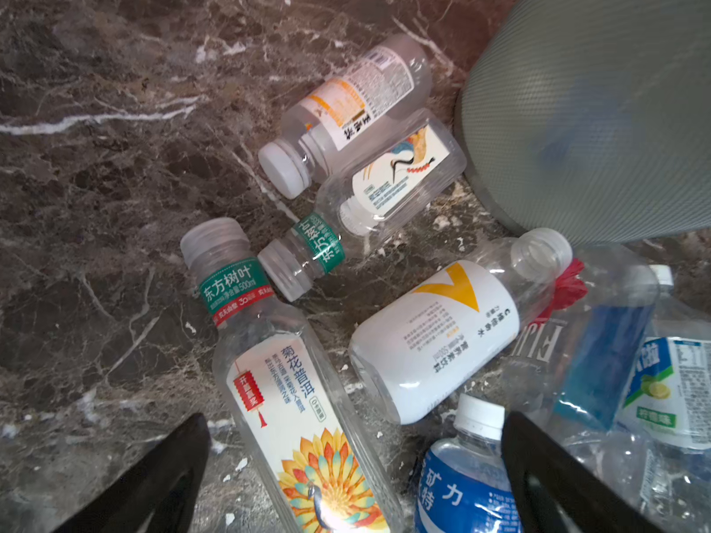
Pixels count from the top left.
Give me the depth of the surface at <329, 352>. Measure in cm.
Looks like 23.6 centimetres.
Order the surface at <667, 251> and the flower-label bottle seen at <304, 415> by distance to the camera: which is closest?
The closer one is the flower-label bottle seen at <304, 415>.
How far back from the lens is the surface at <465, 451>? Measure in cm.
The camera is 20.3 centimetres from the surface at <465, 451>.
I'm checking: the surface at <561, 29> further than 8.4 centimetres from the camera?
Yes
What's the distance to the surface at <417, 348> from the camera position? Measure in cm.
About 18.1 centimetres.
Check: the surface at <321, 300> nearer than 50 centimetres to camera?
Yes
